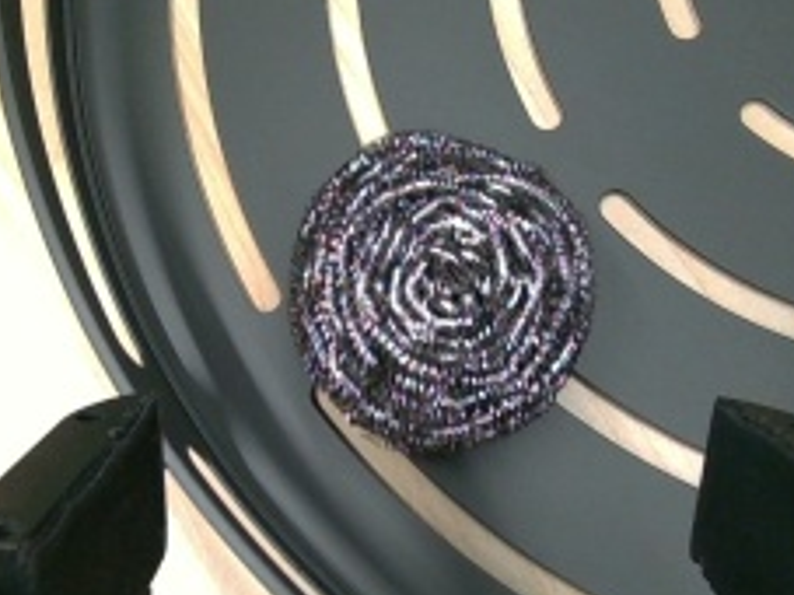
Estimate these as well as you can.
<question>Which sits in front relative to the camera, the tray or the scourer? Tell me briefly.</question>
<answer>Of the tray and the scourer, nearest the camera position is the scourer.</answer>
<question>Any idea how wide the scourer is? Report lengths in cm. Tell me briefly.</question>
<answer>The scourer is approximately 5.8 cm in width.</answer>
